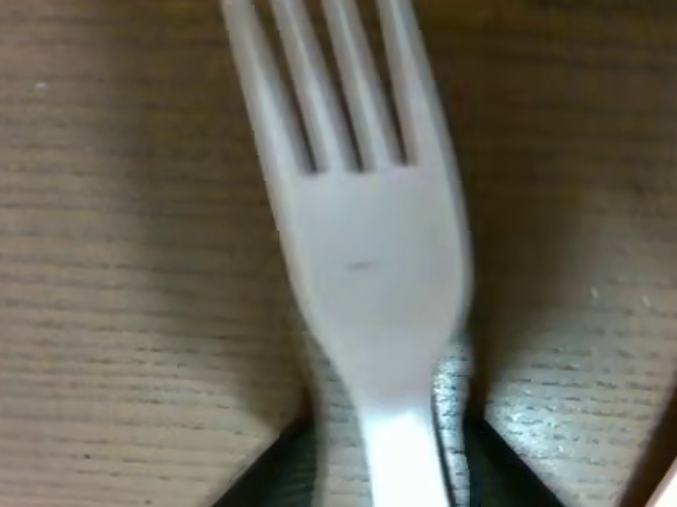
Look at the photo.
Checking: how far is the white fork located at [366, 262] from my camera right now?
about 8 cm
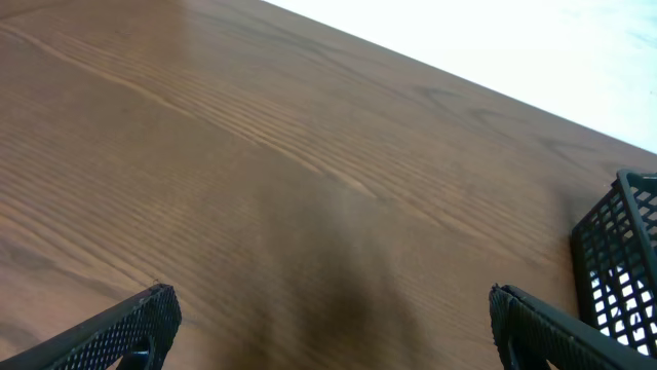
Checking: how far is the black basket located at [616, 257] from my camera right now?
about 29 cm
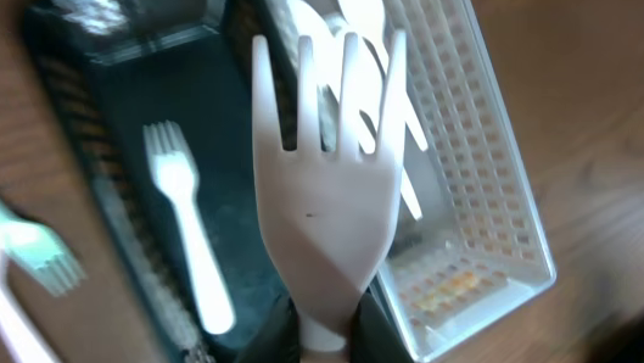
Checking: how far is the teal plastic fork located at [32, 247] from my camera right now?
about 26 cm
